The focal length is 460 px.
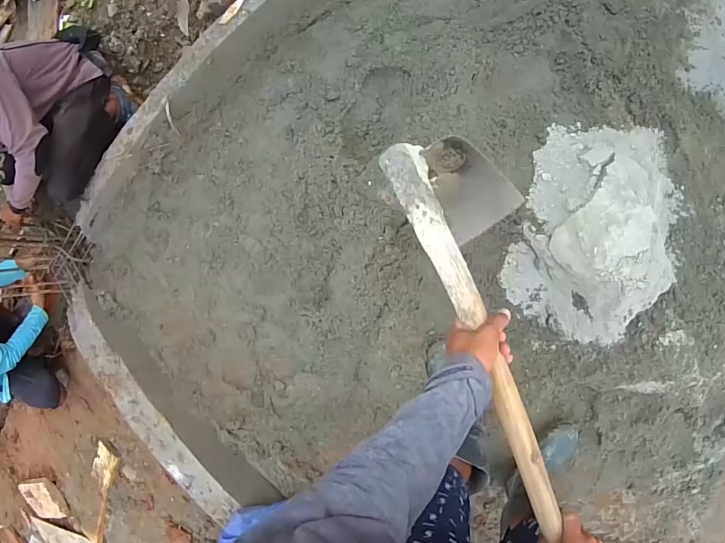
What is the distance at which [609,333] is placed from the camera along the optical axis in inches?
40.84

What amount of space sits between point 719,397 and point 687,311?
354 millimetres

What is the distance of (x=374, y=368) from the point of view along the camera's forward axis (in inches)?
51.56

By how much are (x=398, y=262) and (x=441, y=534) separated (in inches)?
26.16

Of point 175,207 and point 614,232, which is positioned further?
point 175,207

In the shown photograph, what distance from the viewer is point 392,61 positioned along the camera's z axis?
3.975 feet

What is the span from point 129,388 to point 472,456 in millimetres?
1030

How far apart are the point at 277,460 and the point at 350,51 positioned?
130.6 cm

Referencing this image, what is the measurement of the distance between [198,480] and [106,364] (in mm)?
457

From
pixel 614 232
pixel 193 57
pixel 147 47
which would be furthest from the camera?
pixel 147 47

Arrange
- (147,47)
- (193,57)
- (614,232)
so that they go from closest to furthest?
(614,232), (193,57), (147,47)

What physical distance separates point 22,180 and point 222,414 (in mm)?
945

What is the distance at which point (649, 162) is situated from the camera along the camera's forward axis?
1.050 m

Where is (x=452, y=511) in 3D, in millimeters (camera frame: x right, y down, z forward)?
(141, 423, 713)

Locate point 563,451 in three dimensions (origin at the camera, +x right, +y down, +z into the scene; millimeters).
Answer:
(566, 548, 1188)

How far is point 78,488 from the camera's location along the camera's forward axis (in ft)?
5.491

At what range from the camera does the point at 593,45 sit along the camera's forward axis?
1113 millimetres

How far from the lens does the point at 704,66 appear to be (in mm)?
1113

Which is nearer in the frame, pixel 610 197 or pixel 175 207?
pixel 610 197

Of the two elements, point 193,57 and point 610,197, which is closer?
point 610,197

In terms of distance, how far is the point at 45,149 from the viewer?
1218 mm

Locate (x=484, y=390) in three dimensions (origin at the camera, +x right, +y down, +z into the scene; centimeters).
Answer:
(14.0, 14.3, 51.8)

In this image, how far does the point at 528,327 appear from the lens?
1.233m
